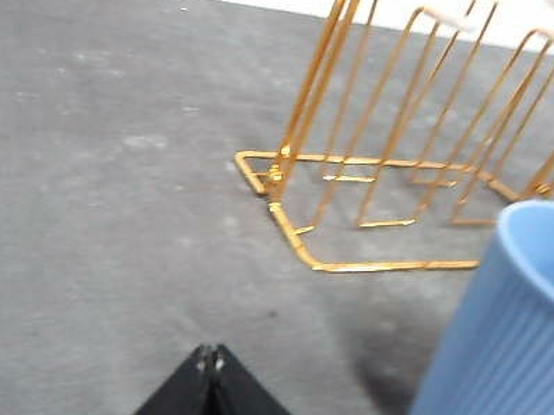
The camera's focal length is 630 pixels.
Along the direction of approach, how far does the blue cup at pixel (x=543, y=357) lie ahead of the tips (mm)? Approx. 62 mm.
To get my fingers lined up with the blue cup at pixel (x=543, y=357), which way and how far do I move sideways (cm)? 11 cm right, more or less.
